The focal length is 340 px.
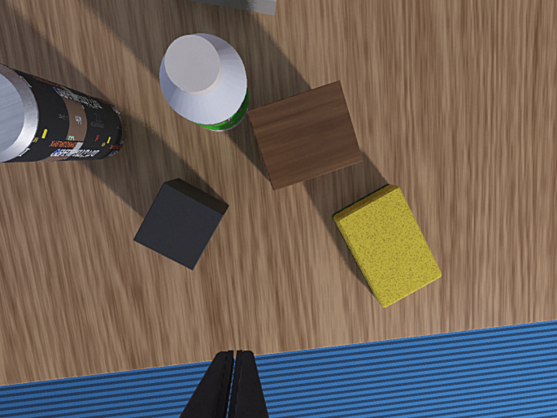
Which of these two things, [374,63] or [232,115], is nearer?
[232,115]

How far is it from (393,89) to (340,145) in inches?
4.69

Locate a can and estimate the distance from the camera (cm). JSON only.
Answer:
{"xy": [49, 120], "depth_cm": 19.4}

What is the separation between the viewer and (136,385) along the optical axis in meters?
1.039

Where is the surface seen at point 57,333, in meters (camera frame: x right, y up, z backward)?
(-0.214, -0.120, -0.337)

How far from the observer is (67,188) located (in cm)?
31.6

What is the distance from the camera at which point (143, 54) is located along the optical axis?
0.302 metres

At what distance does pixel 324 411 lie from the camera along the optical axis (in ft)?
3.583

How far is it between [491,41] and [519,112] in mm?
74

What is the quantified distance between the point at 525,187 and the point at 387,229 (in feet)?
0.516

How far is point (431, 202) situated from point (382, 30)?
0.169 meters

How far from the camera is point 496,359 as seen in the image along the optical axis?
1101 millimetres

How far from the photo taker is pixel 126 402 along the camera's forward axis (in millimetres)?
1046

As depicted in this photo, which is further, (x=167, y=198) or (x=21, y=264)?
(x=21, y=264)

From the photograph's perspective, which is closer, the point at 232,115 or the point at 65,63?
the point at 232,115

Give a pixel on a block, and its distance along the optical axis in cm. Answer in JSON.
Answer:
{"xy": [305, 135], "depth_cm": 24.2}

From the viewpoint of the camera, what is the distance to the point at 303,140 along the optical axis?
0.242 m

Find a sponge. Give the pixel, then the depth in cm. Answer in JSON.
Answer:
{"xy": [387, 244], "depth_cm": 31.6}

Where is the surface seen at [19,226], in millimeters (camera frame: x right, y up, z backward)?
(-237, -16, -319)

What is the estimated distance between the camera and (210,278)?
338 millimetres

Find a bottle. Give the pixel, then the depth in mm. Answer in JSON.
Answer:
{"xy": [205, 81], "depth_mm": 191}
